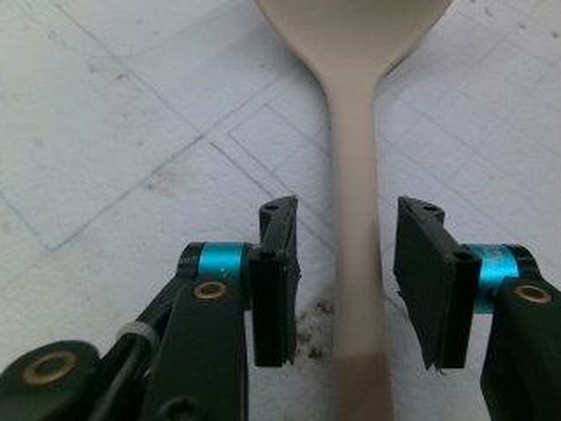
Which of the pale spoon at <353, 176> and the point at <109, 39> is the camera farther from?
The farther one is the point at <109, 39>.
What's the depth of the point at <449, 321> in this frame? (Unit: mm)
Estimated at 69 millimetres.
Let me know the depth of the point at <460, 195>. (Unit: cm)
I'd say 12.8 centimetres.
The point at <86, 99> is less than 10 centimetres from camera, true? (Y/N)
N
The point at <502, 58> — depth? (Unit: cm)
The camera is 15.3 centimetres from the point at <502, 58>.
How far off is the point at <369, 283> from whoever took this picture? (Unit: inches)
About 3.7 inches from the camera.
